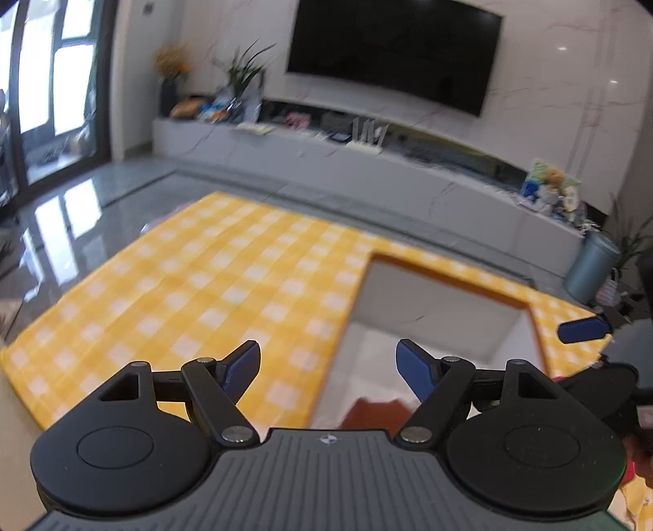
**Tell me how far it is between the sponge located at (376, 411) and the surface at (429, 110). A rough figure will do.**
About 6 feet

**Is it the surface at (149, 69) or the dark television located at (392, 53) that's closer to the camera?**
The dark television located at (392, 53)

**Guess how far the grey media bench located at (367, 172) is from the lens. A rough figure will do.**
About 5 feet

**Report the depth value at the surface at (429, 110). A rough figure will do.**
About 5 feet

